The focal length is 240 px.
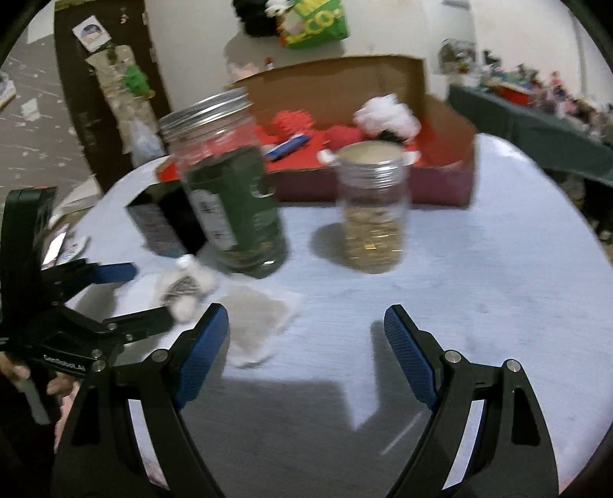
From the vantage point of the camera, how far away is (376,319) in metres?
0.125

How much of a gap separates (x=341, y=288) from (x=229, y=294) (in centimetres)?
7.7

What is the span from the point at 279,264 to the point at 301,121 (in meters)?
0.275

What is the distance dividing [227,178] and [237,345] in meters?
0.094

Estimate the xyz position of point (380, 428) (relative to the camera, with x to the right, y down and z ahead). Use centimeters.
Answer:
(3.5, 8.6, 8.1)

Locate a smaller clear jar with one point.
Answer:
(374,215)

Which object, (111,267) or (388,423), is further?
(111,267)

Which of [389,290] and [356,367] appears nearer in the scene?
[356,367]

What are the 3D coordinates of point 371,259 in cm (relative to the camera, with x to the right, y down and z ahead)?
(4.2, 0.9, 14.5)

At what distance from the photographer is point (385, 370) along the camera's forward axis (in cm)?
10.3

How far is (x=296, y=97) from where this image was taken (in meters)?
0.359

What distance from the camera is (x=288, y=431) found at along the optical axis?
0.089m

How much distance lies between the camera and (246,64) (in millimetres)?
1041

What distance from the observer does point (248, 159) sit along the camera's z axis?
122mm

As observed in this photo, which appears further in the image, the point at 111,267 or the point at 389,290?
the point at 111,267

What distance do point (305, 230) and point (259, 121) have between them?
0.325 metres

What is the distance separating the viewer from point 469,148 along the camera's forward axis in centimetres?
13.5

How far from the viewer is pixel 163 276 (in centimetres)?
16.5
